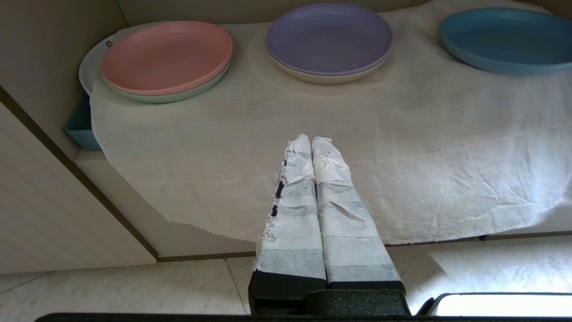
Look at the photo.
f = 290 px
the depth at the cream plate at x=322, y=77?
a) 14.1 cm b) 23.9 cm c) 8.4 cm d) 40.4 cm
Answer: d
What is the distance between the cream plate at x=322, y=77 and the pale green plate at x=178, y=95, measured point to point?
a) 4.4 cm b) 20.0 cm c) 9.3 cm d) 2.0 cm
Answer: b
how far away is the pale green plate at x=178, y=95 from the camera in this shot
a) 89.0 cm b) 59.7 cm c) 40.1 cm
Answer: c
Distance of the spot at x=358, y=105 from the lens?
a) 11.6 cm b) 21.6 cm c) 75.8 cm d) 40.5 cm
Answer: d
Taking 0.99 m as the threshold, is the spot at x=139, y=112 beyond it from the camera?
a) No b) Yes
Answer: a
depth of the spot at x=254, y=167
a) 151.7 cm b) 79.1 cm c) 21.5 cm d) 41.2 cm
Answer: d
